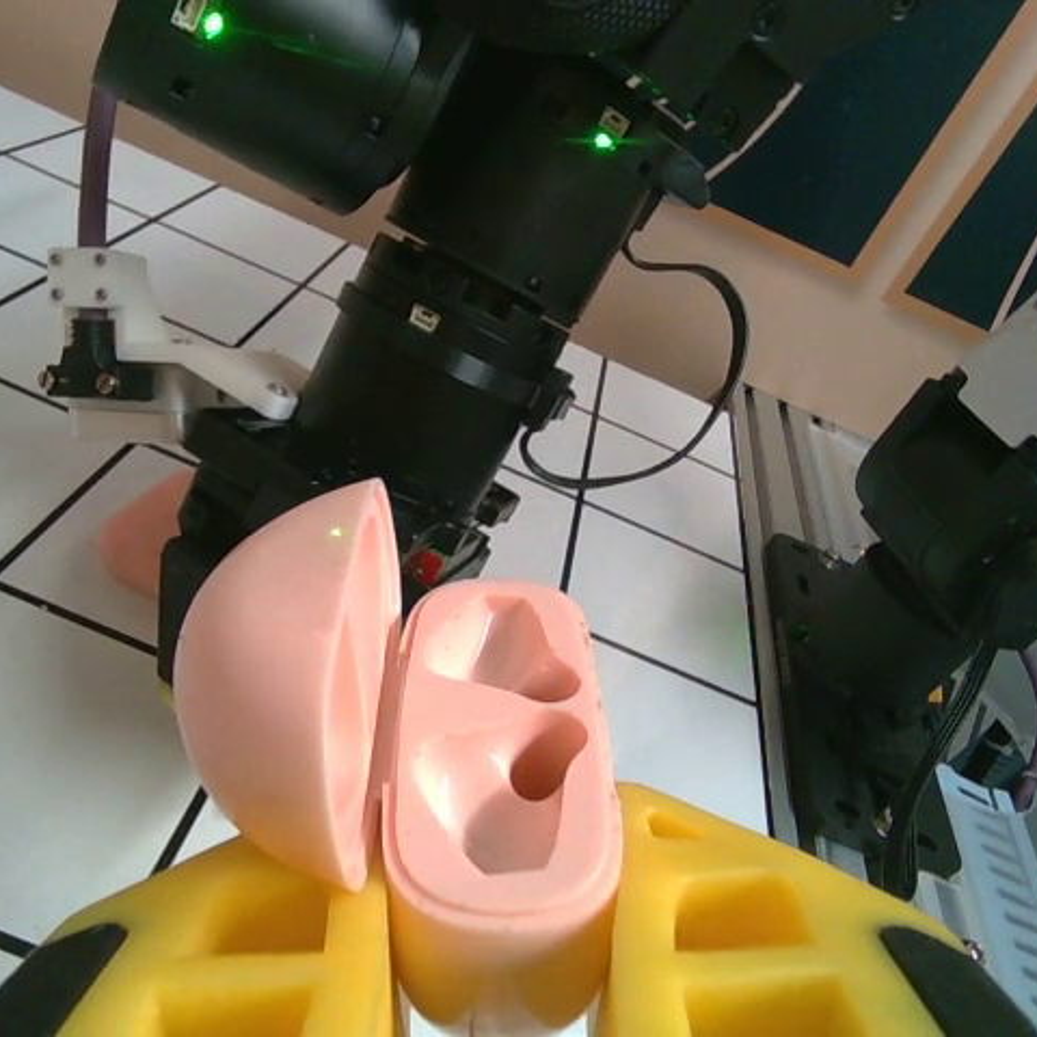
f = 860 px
[request] If this photo were rotated 180 degrees, would the lid end up left of centre?
A: yes
B: no
[reply] B: no
[request] To centre the lid in the frame, would a left or right pan of the camera help?
A: left
B: right
[reply] A: left
